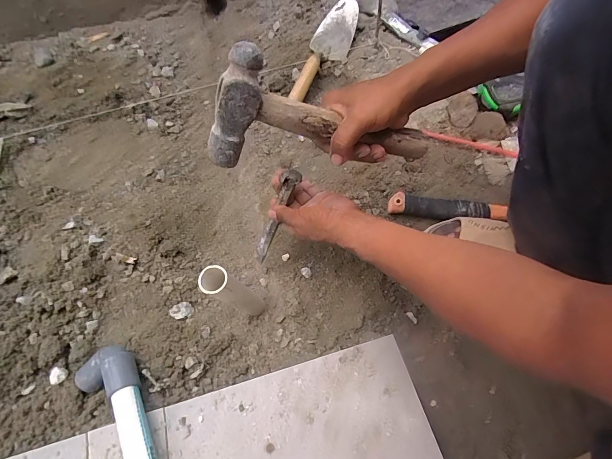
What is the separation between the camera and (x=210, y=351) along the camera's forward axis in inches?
19.04

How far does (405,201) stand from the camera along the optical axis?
583mm

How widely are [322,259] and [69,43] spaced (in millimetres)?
820

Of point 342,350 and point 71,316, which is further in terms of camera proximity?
point 71,316

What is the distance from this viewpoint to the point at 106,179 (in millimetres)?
635

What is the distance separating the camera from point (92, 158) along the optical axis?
26.27 inches

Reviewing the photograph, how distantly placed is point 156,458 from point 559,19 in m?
0.576

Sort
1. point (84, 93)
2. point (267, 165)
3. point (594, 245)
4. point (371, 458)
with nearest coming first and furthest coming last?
1. point (594, 245)
2. point (371, 458)
3. point (267, 165)
4. point (84, 93)

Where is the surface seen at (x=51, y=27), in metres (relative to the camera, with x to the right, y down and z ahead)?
(-0.607, -0.482, 0.815)

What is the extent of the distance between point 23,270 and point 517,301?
0.665 meters

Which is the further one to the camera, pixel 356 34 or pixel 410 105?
pixel 356 34

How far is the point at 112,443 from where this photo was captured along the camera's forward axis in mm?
428

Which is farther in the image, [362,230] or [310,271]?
[310,271]

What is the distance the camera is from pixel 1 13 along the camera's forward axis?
0.767 m

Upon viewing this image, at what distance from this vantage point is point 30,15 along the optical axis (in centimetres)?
78.4

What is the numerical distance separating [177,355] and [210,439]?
122mm

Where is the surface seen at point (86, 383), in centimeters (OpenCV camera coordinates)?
(-29.4, 20.6, 45.6)

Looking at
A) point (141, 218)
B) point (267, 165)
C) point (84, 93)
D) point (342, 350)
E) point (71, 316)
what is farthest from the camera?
point (84, 93)

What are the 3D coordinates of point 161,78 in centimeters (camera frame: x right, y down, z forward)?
(-33.6, -35.0, 79.4)

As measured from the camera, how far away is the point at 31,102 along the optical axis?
0.772m

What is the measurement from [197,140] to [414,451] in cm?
65.5

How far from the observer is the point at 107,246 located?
54.3 centimetres

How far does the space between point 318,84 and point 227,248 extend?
42.4 cm
